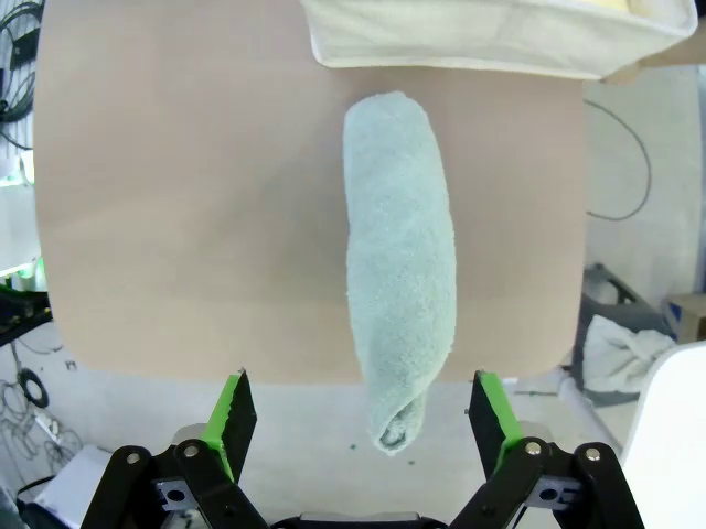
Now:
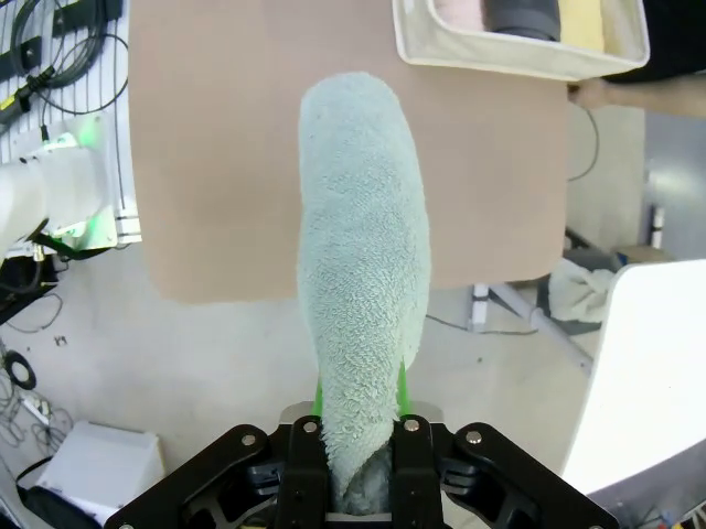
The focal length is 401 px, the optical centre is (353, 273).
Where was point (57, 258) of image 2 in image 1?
hidden
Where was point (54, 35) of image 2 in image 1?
[12, 67]
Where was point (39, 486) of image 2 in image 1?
[36, 503]
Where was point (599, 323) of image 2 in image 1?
[641, 393]
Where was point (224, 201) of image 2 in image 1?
[115, 258]
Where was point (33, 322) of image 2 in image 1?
[45, 344]
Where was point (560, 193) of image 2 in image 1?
[575, 251]
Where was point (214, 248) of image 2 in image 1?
[111, 313]
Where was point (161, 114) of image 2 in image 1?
[58, 156]
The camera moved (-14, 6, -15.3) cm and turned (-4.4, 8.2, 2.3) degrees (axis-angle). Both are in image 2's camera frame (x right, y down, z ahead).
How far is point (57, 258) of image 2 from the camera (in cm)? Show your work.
Same point in image 1: hidden, so can't triangulate
Depth ≈ 131.5 cm
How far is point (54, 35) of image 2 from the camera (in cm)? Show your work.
Same point in image 1: (12, 67)
Lens distortion: too large to triangulate
Depth ≈ 48.0 cm
